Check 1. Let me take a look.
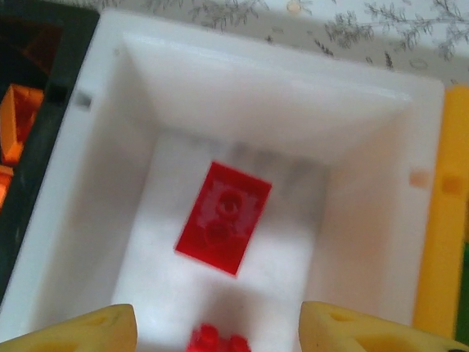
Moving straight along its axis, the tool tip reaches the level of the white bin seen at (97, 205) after 39 millimetres.
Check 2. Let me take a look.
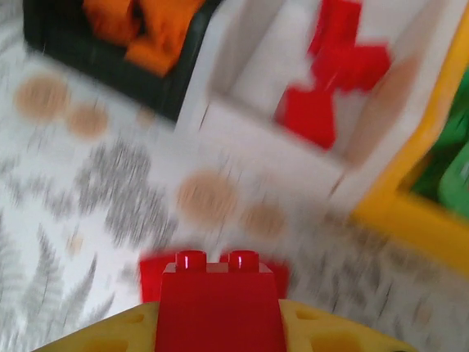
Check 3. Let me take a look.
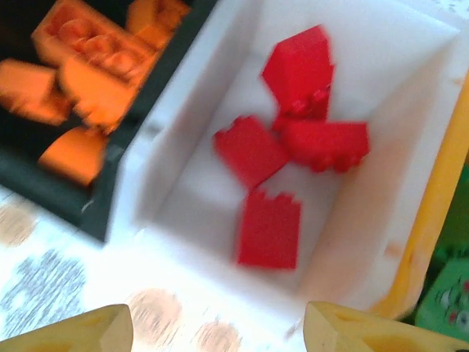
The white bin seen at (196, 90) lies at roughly 144 millimetres from the camera.
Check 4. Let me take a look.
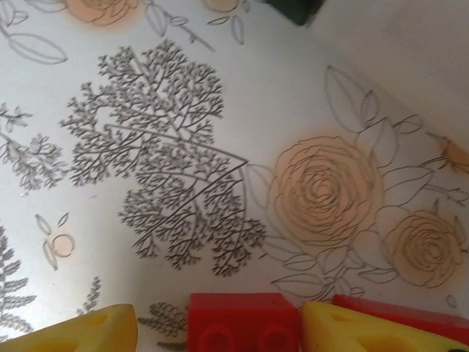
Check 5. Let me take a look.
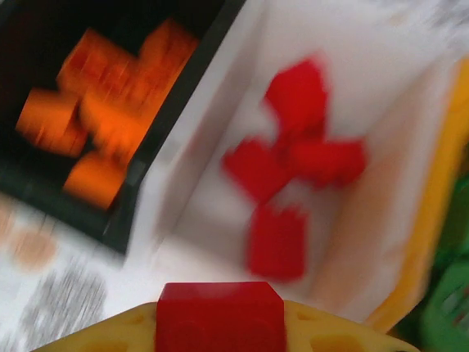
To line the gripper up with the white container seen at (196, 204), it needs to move 13 millimetres left.
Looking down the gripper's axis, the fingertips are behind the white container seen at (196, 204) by 129 millimetres.
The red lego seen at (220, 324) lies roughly 21 millimetres from the fingertips.
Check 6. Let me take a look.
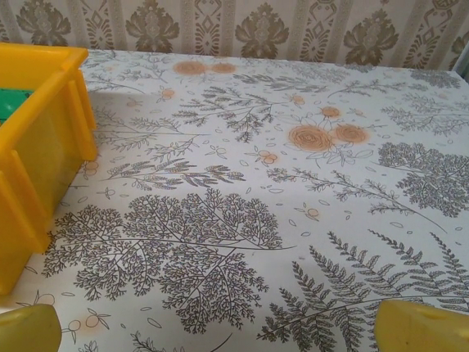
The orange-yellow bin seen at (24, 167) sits 139 millimetres from the gripper's fingertips.
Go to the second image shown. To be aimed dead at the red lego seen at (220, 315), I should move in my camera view up.
